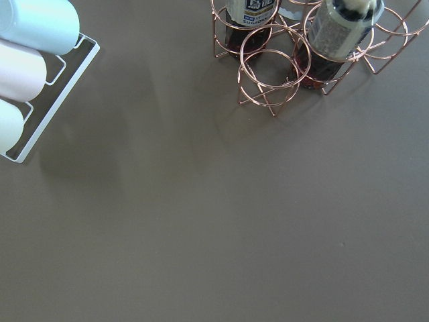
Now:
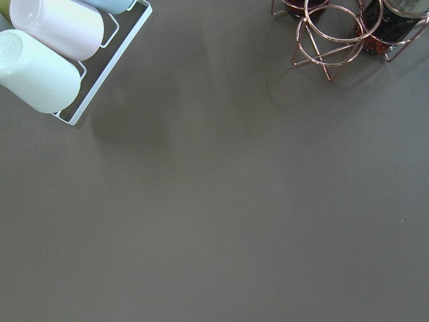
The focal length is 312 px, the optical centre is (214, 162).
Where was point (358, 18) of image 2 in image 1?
[293, 60]
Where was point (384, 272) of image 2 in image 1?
[327, 297]
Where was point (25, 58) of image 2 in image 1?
out of view
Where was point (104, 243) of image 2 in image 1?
[53, 284]
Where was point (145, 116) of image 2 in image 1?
[94, 152]
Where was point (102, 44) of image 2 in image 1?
[48, 82]
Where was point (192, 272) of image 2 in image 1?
[144, 308]
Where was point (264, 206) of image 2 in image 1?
[213, 238]
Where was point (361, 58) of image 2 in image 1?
[301, 91]
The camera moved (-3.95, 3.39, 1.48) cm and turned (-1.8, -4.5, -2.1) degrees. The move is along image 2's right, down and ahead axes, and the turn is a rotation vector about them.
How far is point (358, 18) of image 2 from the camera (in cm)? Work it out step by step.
Same point in image 1: (293, 60)
Lens distortion: small
With the camera's turn undone = (293, 60) rotated by (1.8, 4.5, 2.1) degrees = (325, 50)
Shift in x = 325 - 358 = -33 px
Pixels from centre = 325 - 214 = 111 px
Depth = (focal length * move right - pixels from centre * move ahead) / shift = (312 * (-3.95) - 111 * 1.48) / (-33) = (-1232.4 - 164.28) / (-33) = -1396.68 / (-33) = 42.3 cm
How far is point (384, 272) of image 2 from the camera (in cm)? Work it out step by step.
Same point in image 1: (327, 297)
Lens distortion: small
With the camera's turn undone = (327, 297) rotated by (1.8, 4.5, 2.1) degrees = (349, 294)
Shift in x = 349 - 384 = -35 px
Pixels from centre = 349 - 214 = 135 px
Depth = (focal length * move right - pixels from centre * move ahead) / shift = (312 * (-3.95) - 135 * 1.48) / (-35) = (-1232.4 - 199.8) / (-35) = -1432.2 / (-35) = 40.9 cm
